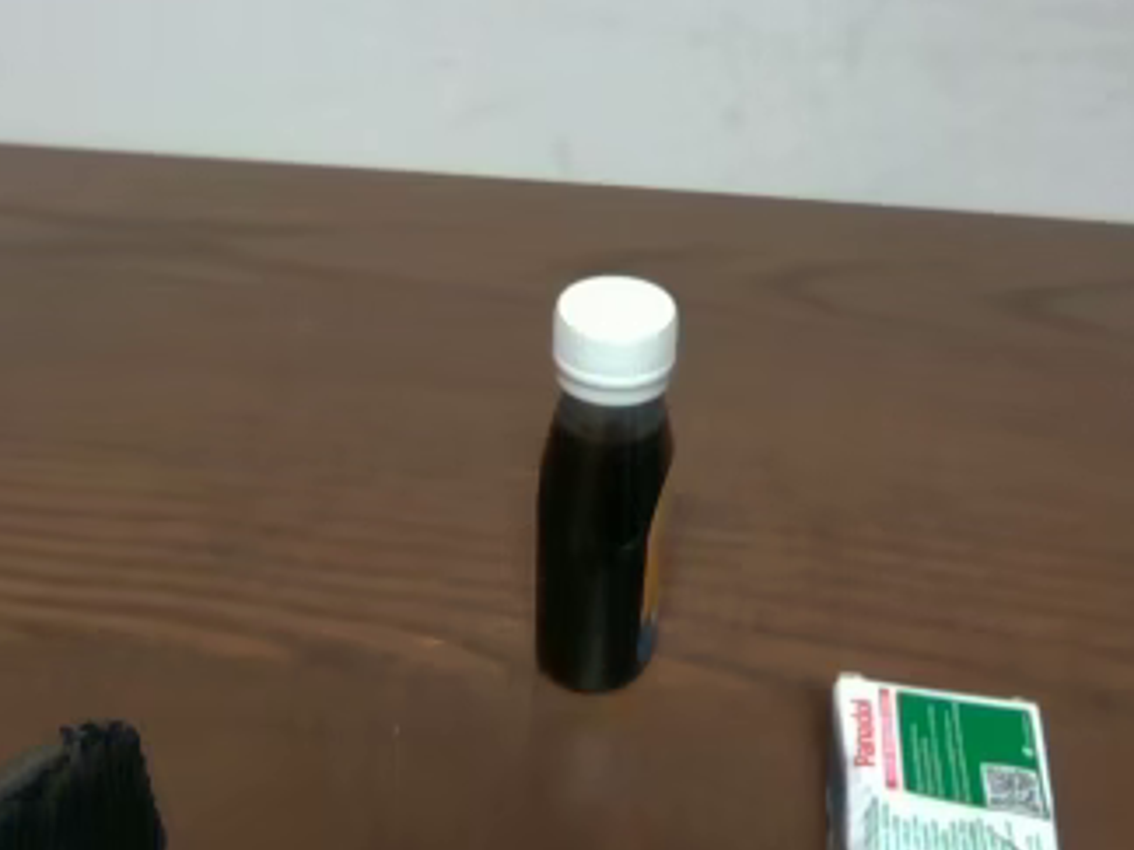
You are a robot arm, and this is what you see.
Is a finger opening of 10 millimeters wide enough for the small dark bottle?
No.
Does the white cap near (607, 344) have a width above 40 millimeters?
No.
